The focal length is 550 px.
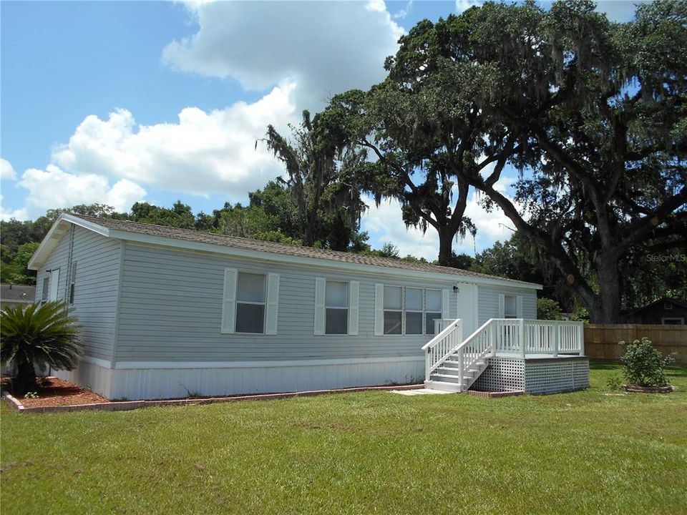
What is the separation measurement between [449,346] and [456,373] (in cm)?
70

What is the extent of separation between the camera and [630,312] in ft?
92.9

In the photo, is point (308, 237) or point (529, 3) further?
point (308, 237)

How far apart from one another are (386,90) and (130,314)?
63.8ft

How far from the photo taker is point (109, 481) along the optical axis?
4.79 metres

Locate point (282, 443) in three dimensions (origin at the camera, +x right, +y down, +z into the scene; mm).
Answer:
(-697, 2125, 6316)

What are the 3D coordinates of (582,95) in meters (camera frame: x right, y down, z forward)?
(8.57, -5.82, 19.91)

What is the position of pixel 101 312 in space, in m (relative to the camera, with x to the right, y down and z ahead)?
(-4.54, 1.04, 10.41)

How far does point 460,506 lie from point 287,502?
140 cm

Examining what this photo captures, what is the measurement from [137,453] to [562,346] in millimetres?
10480

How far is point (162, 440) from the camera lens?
6.32 meters

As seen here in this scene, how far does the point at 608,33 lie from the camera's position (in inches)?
759

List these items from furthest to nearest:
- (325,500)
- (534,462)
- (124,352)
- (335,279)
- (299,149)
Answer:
(299,149) > (335,279) > (124,352) > (534,462) > (325,500)

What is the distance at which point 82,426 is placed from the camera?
23.1 ft

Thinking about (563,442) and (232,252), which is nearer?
(563,442)

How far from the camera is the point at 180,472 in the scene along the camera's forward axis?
5141mm

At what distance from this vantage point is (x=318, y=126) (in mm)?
29984

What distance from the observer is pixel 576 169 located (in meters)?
22.6

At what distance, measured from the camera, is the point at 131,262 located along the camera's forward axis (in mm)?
9859

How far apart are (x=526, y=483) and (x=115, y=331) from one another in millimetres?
7287

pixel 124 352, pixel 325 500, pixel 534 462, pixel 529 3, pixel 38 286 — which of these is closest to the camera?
pixel 325 500

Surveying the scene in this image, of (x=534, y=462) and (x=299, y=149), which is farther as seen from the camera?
(x=299, y=149)

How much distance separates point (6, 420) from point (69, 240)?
6.65 metres
